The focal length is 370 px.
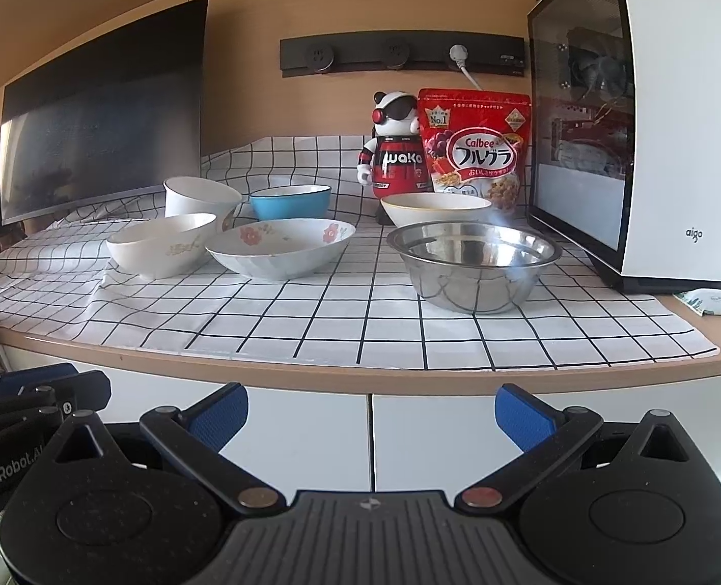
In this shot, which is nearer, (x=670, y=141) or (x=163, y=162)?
(x=670, y=141)

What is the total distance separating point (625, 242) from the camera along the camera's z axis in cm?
33.3

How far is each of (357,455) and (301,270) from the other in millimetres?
232

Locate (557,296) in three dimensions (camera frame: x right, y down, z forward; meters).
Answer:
(0.204, 0.004, 0.357)

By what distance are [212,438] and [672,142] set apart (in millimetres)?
458

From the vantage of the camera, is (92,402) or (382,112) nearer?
(92,402)

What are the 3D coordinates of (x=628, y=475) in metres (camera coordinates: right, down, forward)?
(0.050, 0.034, 0.052)

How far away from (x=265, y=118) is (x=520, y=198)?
546mm

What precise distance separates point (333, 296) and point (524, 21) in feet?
2.27

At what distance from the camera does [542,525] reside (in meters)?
0.04

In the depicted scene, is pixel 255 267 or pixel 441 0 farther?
pixel 441 0

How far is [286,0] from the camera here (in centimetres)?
62.4

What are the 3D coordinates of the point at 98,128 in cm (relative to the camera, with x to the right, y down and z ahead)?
(-59.8, -37.2, 65.2)

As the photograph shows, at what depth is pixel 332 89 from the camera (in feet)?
2.27

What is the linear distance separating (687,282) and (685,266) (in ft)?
0.08

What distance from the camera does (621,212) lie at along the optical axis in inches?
13.26

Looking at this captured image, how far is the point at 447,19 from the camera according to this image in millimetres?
605

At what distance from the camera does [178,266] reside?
1.459ft

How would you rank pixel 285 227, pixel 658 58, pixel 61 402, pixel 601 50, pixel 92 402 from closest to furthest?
1. pixel 61 402
2. pixel 92 402
3. pixel 658 58
4. pixel 601 50
5. pixel 285 227

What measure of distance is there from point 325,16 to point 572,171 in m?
0.57

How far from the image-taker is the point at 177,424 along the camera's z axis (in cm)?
8.1

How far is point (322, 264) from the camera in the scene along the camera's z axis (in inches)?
16.95

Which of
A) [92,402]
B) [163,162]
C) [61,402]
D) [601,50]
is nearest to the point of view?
[61,402]
